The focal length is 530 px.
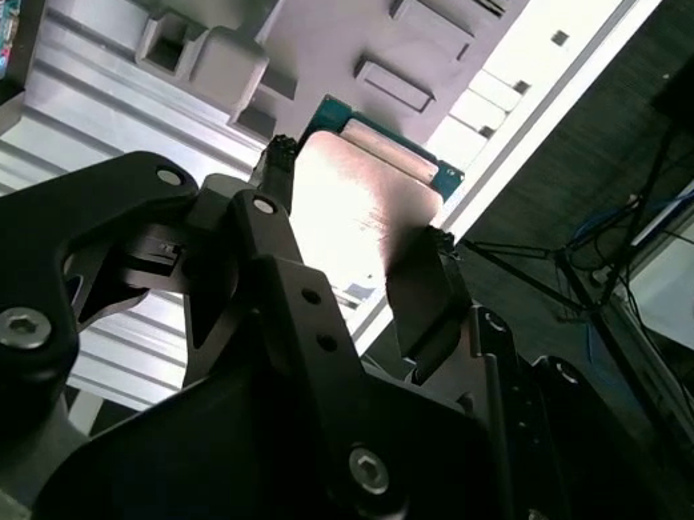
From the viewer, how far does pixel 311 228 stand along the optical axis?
14.7 cm

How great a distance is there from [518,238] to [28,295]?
1.500 metres

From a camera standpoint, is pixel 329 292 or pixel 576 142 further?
pixel 576 142

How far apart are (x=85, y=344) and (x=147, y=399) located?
96 millimetres

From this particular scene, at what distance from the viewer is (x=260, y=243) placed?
9.5cm

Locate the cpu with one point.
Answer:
(358, 190)

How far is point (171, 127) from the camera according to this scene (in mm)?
400

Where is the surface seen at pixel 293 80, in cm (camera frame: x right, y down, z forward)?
(-3.8, -12.8, 37.3)

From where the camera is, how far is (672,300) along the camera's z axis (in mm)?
1427

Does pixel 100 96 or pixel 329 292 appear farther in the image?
pixel 100 96

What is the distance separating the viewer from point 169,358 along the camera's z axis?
0.543 meters

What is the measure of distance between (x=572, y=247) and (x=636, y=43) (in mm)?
478

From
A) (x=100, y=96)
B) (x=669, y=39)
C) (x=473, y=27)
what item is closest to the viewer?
(x=473, y=27)

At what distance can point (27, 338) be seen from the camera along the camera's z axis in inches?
2.35

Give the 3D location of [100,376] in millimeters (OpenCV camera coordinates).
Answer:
(-269, 128, 563)

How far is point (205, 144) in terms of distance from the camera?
0.410 metres

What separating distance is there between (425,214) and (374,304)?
14.26 inches

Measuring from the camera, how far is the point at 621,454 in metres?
0.097
